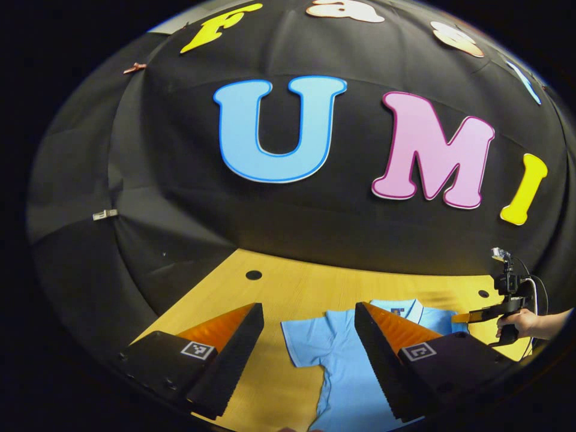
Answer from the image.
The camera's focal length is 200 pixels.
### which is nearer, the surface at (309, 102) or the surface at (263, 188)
surface at (309, 102)

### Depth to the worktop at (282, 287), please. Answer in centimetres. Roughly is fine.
53

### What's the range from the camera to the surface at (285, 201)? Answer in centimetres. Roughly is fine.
51

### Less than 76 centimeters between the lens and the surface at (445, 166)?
Yes

